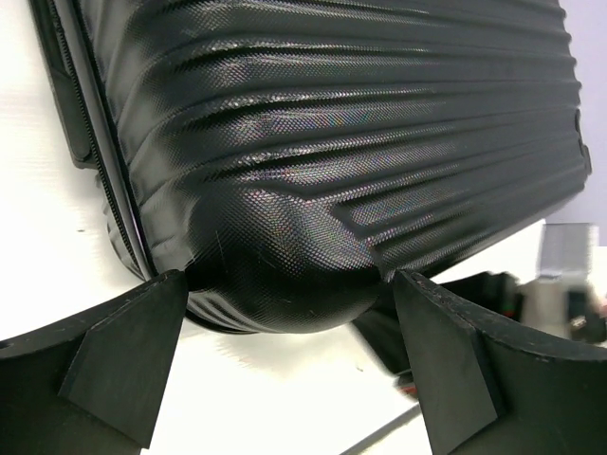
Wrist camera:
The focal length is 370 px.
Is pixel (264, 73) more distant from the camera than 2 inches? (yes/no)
yes

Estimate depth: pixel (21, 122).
10.3 inches.

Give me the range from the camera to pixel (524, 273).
About 25.0 inches from the camera.

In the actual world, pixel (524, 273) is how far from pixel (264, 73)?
Straight line: 25.9 inches.

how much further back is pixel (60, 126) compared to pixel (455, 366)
Depth difference is 7.3 inches.

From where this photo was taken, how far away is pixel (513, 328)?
3.3 inches from the camera.

